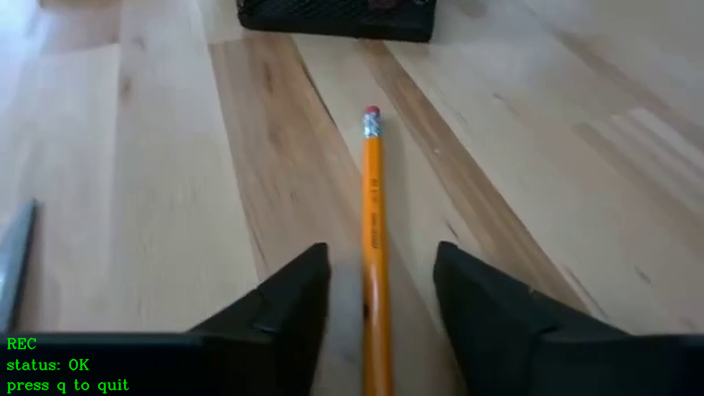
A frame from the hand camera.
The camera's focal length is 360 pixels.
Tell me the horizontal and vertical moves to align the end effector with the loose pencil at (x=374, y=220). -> 0.004 m left, then 0.016 m up
